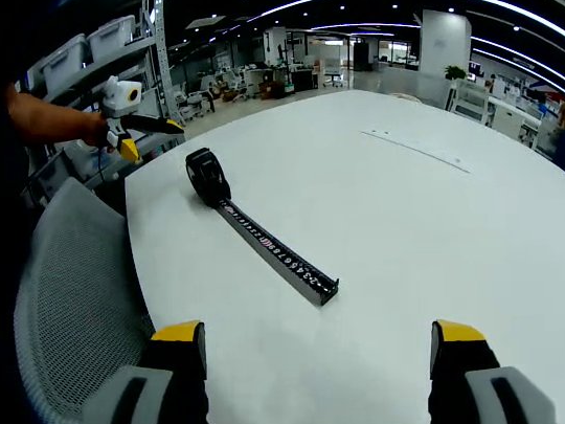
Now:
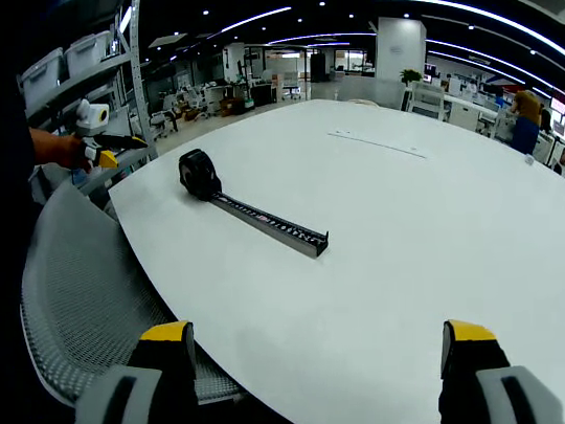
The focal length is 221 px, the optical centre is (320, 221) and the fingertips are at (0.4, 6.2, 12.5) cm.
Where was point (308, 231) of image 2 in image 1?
[315, 272]
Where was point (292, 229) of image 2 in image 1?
[298, 265]
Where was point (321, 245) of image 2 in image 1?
[327, 294]
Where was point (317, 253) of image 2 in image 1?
[322, 302]
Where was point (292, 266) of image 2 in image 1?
[291, 312]
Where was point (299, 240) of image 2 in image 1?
[303, 281]
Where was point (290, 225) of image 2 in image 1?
[296, 259]
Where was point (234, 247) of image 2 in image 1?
[234, 272]
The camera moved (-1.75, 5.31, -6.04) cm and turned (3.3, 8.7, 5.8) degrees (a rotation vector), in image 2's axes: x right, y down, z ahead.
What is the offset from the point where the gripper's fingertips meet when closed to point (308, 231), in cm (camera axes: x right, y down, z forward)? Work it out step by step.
Same point in image 1: (315, 272)
Lens distortion: small
With the camera's turn undone = (315, 272) rotated by (-3.3, -8.7, -5.8) degrees = (287, 288)
Disparity in y = 288 - 231 = 57 px
Pixels from centre = 288 - 221 = 67 px
Depth = (focal length · move down - pixels from centre · move ahead) / disparity = (221 · 5.31 - 67 · (-6.04)) / 57 = (1173.51 - (-404.68)) / 57 = 1578.19 / 57 = 27.7 cm
Right of the camera = (x - centre x) · depth / focal length = (308 - 320) · 27.7 / 221 = -1.5 cm
Down from the camera = (y - centre y) · depth / focal length = (231 - 221) · 27.7 / 221 = 1.3 cm
Offset = (right, down, depth) - fingertips = (-1.5, 1.3, 27.7) - (0.4, 6.2, 12.5) = (-1.9, -4.9, 15.2) cm
Would closing now pinch that exact spot? no
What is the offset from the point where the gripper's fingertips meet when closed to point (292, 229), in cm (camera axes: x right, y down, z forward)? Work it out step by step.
Same point in image 1: (298, 265)
Lens distortion: small
With the camera's turn undone = (298, 265) rotated by (-3.3, -8.7, -5.8) degrees = (268, 284)
Disparity in y = 284 - 229 = 55 px
Pixels from centre = 284 - 221 = 63 px
Depth = (focal length · move down - pixels from centre · move ahead) / disparity = (221 · 5.31 - 63 · (-6.04)) / 55 = (1173.51 - (-380.52)) / 55 = 1554.03 / 55 = 28.3 cm
Right of the camera = (x - centre x) · depth / focal length = (292 - 320) · 28.3 / 221 = -3.6 cm
Down from the camera = (y - centre y) · depth / focal length = (229 - 221) · 28.3 / 221 = 1.0 cm
Offset = (right, down, depth) - fingertips = (-3.6, 1.0, 28.3) - (0.4, 6.2, 12.5) = (-4.0, -5.2, 15.8) cm
Would closing now pinch that exact spot? no
